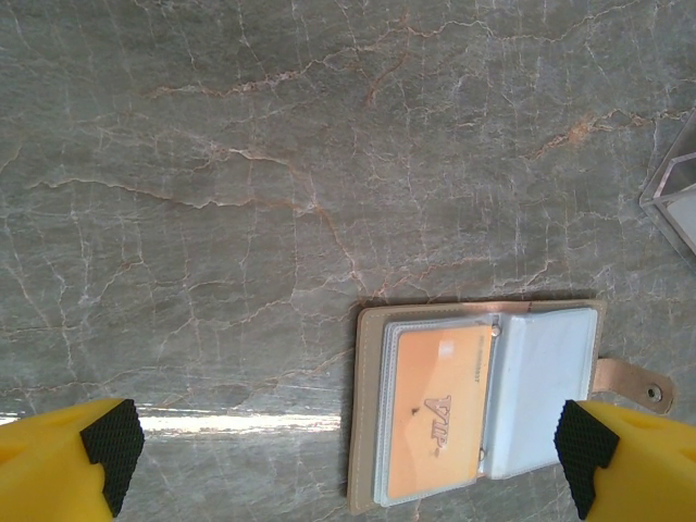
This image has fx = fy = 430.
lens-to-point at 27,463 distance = 6.4 cm
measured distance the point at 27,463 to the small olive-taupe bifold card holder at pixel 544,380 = 23.5 cm
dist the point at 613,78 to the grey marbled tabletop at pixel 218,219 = 22.5 cm
